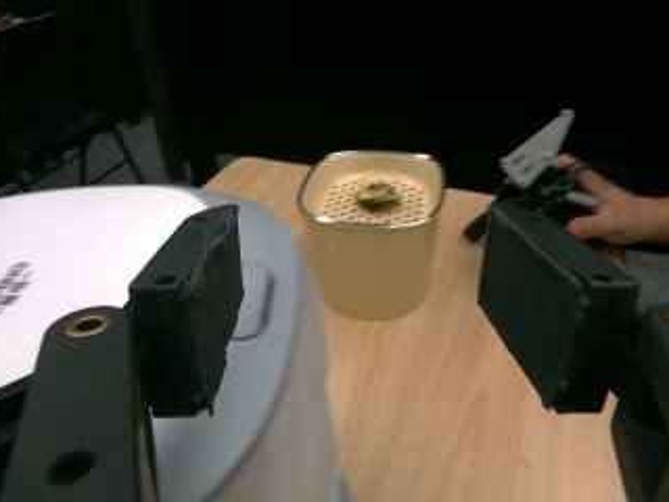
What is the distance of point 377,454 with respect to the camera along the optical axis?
0.374m

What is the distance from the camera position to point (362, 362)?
44.7 cm

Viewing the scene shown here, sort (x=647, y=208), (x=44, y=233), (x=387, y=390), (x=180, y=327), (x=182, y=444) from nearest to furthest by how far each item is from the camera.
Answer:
(x=180, y=327) < (x=182, y=444) < (x=44, y=233) < (x=387, y=390) < (x=647, y=208)

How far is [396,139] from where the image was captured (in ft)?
3.788

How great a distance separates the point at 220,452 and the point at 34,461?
0.084 metres

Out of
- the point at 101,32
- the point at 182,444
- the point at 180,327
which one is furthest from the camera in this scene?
the point at 101,32

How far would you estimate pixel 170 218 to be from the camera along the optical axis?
20.9 cm

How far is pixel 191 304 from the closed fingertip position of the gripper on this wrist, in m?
0.044

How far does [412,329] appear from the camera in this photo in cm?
47.8

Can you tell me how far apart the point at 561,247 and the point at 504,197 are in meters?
0.494

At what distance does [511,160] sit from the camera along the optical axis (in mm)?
487

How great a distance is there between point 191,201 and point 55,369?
165mm

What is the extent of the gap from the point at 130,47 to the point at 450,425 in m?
2.618

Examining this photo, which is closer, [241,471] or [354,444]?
[241,471]

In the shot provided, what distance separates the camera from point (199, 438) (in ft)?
0.421

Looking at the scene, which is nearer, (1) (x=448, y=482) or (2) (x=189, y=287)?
(2) (x=189, y=287)

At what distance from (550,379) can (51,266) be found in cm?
18.9

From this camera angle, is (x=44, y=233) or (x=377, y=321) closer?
(x=44, y=233)

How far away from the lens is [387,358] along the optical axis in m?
0.449

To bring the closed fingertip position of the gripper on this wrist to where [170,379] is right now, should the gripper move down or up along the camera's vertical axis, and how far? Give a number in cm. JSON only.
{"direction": "down", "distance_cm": 2.7}

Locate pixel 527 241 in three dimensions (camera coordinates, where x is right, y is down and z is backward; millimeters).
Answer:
(39, -2, -92)

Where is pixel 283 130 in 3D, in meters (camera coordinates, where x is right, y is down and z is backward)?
(-0.160, -0.376, -1.421)

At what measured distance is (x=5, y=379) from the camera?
0.145 metres

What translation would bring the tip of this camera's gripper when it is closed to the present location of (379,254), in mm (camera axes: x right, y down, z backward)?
(38, 8, -318)

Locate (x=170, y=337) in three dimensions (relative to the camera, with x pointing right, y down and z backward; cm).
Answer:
(-2.8, 1.5, -7.7)

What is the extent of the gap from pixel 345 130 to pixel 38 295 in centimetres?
114.2

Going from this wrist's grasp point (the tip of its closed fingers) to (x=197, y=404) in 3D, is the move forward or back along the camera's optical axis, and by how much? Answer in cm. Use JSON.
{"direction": "back", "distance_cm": 2.5}
